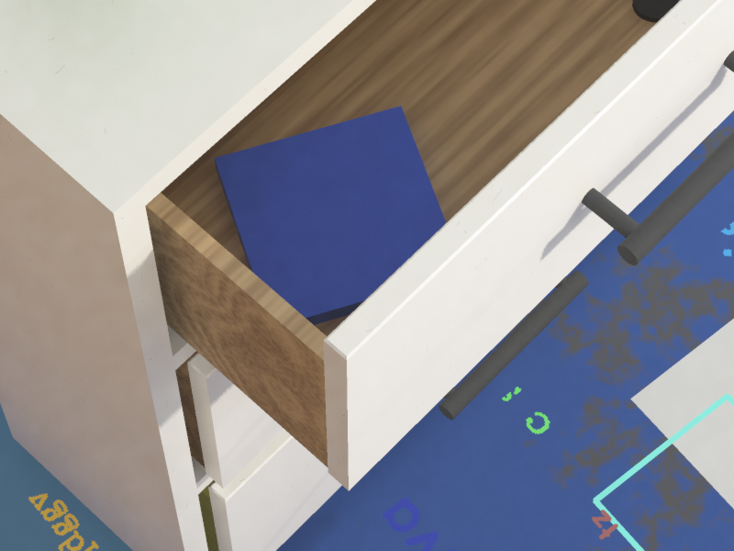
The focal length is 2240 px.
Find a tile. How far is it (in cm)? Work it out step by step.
Pixel: (331, 210)
Edge pixels: (243, 249), (431, 185)
Size in pixels = √((431 − 243)² + (249 − 185)²) = 199 px
Real size ≈ 8.8 cm
Distance = focal length × real size ÷ size in pixels = 2240 × 8.8 ÷ 199 = 99.1 cm
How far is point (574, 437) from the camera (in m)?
1.300
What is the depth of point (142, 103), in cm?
84.9
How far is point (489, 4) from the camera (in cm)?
104.8
